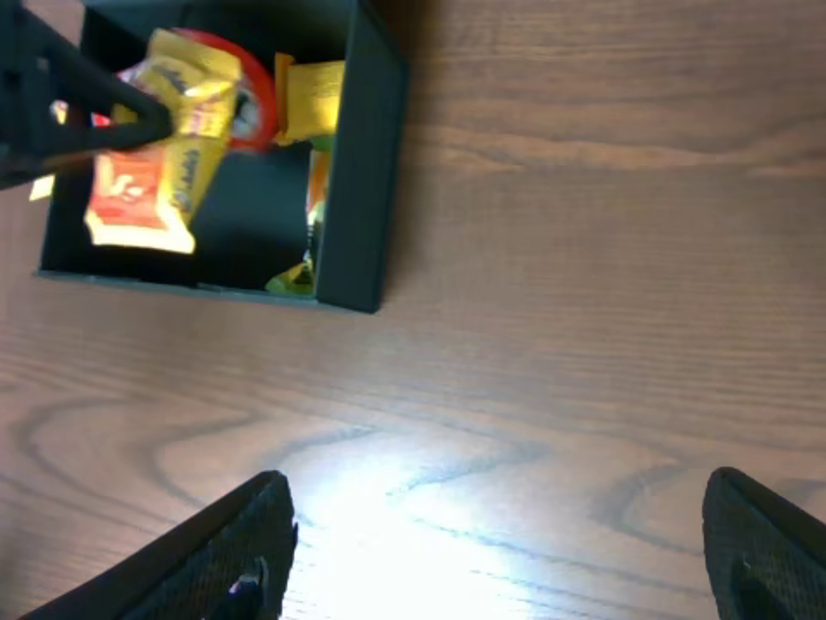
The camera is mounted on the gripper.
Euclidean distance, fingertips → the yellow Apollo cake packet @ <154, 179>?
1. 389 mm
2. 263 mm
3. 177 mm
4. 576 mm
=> 2.
